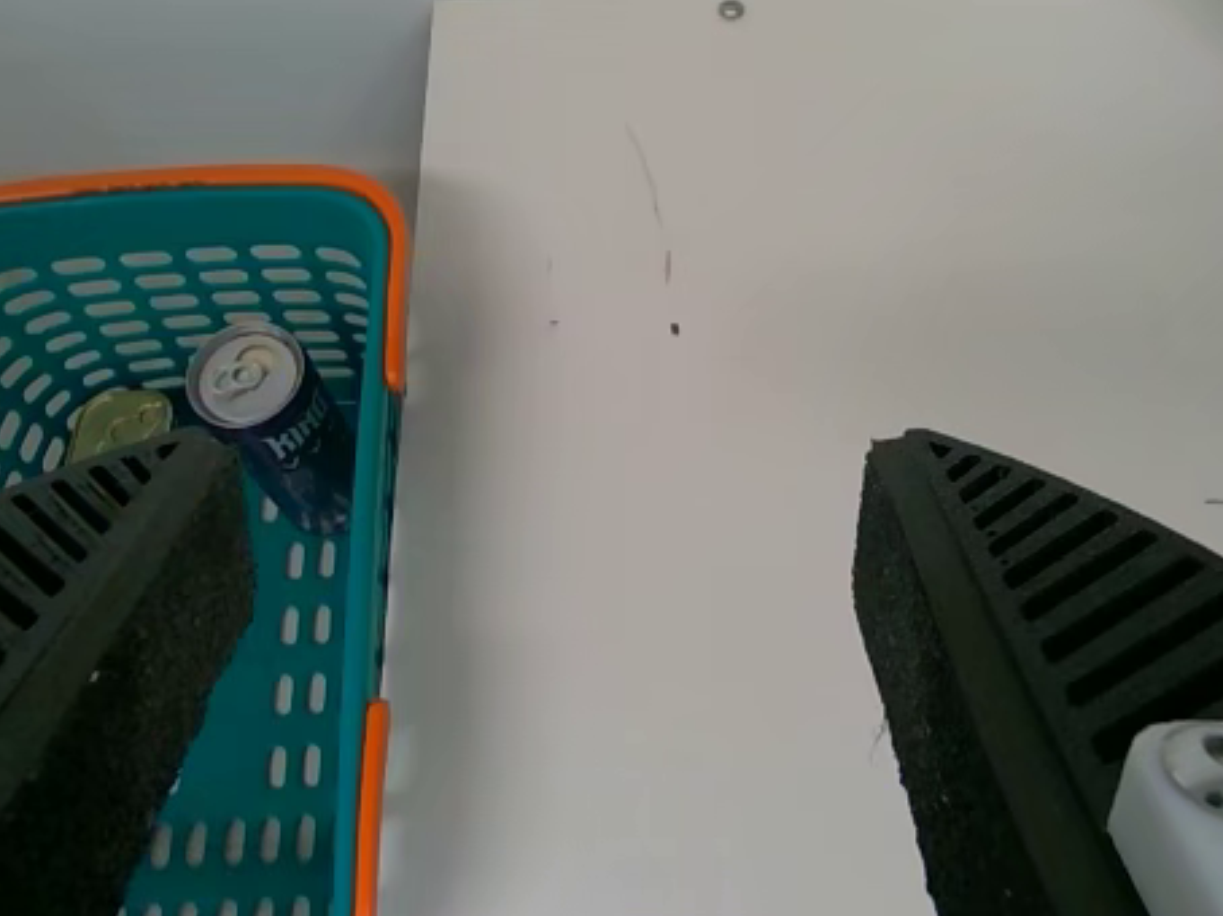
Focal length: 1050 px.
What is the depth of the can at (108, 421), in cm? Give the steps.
Actual span ≈ 5.9 cm
Opposite edges: (74, 432), (171, 401)
Span in the image = √((171 - 74)² + (432 - 401)²) = 102 px
Distance = focal length · actual span / span in the image = 1050 · 5.9 / 102 = 60.7 cm
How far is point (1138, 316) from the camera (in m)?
0.501
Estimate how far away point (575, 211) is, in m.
0.537
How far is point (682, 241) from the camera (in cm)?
52.7
